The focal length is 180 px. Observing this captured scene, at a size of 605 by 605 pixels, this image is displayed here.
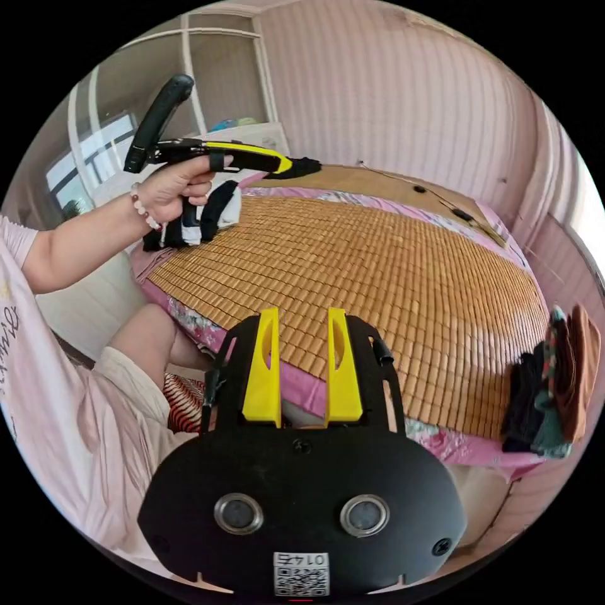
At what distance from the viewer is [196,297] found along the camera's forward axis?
48.0 cm

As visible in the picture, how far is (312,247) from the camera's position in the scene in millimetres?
570

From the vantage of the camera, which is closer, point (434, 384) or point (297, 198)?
point (434, 384)

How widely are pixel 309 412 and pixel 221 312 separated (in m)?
0.325

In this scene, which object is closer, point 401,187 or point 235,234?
point 235,234

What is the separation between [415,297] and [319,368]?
31.6cm

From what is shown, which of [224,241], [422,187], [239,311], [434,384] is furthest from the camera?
[422,187]

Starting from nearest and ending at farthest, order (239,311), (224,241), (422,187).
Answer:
(239,311)
(224,241)
(422,187)

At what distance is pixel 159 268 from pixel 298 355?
0.722 meters

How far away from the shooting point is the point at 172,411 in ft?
0.993

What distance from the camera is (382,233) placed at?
0.599 m

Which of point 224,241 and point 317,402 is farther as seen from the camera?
point 224,241

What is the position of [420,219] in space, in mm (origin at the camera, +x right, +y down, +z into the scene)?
(563, -416, 666)

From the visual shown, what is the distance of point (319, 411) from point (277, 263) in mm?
422

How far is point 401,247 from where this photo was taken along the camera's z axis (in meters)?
0.542

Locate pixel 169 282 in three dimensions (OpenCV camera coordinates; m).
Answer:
(-0.489, -0.092, 0.546)

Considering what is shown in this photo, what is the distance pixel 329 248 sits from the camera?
1.837 feet

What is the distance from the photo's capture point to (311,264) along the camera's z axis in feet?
1.697

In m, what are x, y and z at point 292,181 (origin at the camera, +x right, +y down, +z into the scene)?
(-0.063, -0.907, 1.090)

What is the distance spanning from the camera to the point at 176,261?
62.3 cm

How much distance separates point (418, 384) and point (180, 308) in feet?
2.162

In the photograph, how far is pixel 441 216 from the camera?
693 millimetres

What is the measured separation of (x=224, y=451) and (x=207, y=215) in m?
0.792
